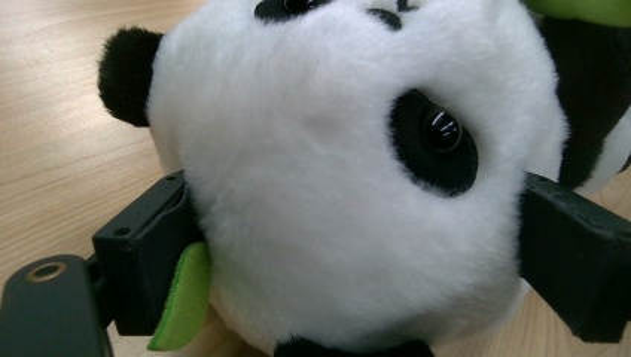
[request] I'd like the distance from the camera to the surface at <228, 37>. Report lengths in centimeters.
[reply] 7.3 centimeters
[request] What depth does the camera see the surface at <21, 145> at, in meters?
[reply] 0.147 meters
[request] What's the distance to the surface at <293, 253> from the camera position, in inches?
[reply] 2.6 inches
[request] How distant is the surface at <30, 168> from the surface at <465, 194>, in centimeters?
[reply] 17.1 centimeters
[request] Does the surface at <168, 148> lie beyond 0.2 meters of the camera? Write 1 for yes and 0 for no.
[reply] 0
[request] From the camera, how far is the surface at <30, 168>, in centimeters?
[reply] 13.9 centimeters
